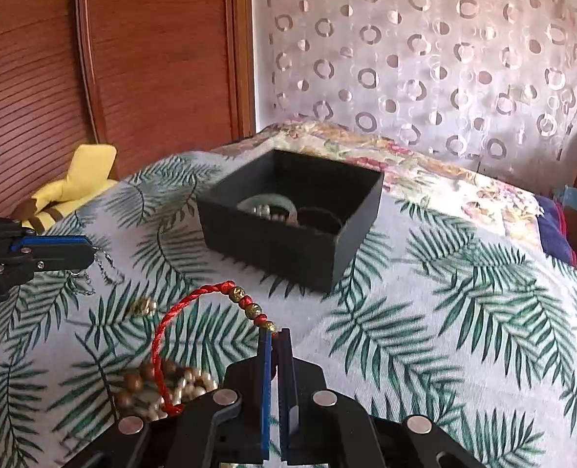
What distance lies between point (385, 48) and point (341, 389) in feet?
6.81

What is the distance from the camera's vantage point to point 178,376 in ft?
0.52

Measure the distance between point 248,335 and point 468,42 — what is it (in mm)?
2069

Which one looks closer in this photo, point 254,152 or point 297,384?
point 297,384

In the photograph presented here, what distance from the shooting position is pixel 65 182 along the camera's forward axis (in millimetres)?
525

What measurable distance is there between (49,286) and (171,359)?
0.18 metres

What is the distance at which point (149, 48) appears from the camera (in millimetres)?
826

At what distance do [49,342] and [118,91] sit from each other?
90.5 centimetres

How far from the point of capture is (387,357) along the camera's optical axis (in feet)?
0.59

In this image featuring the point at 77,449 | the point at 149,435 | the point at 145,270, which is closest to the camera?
the point at 149,435

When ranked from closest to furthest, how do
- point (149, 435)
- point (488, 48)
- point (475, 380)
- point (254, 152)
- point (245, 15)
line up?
point (149, 435) → point (475, 380) → point (254, 152) → point (488, 48) → point (245, 15)

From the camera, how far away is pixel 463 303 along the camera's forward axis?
218mm

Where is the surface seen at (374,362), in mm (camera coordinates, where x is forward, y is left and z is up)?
(179, -58, -83)

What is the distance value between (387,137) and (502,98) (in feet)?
2.94

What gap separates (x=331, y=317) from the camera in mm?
212

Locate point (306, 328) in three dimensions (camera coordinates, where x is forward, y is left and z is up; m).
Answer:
(0.204, -0.013, -0.066)

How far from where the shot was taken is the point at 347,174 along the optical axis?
0.977 feet

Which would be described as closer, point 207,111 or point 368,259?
point 368,259

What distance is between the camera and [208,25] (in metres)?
1.01

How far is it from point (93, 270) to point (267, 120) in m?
2.32

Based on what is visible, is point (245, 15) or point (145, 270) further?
point (245, 15)

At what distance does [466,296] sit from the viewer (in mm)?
224

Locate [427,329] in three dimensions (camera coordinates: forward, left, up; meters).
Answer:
(0.200, -0.105, -0.068)
